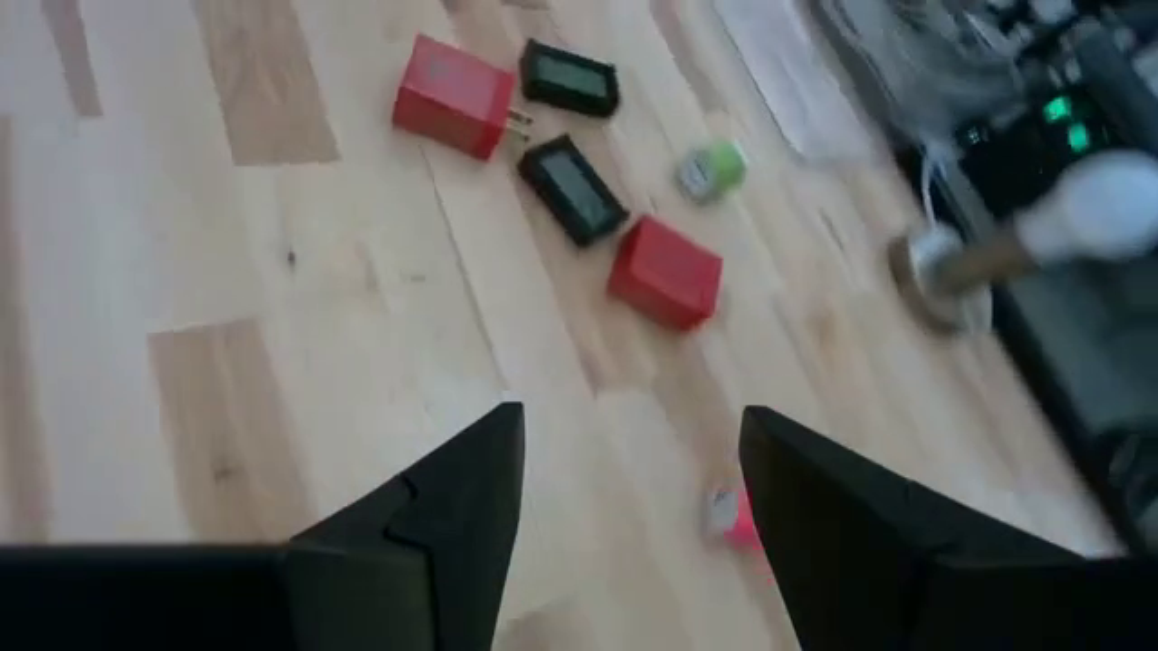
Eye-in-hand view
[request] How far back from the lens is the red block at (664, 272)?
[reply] Depth: 31.9 centimeters.
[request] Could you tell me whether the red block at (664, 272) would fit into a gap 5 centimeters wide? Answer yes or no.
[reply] no
